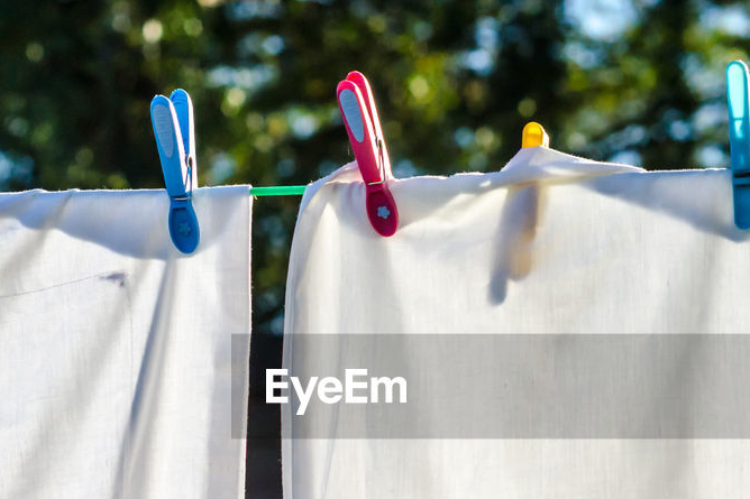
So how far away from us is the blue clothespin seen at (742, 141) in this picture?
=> The camera is 83 centimeters from the blue clothespin seen at (742, 141).
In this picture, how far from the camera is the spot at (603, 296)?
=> Around 86 centimeters.
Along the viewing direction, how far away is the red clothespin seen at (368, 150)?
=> 85 centimeters, roughly.
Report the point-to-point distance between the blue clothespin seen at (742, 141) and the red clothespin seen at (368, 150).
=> 16 centimeters or so.
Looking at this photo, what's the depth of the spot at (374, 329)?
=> I'd estimate 88 centimeters.
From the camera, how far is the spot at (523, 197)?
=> About 87 centimeters from the camera.
